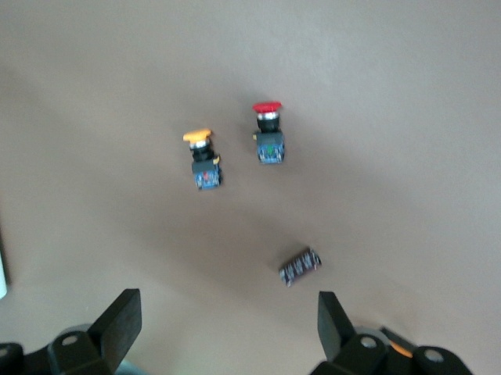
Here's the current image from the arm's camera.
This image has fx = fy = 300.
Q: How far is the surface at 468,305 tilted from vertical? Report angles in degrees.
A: Around 90°.
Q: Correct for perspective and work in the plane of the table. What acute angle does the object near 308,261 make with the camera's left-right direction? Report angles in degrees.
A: Around 42°.
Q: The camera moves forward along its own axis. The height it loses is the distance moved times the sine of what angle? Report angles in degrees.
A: Around 70°.
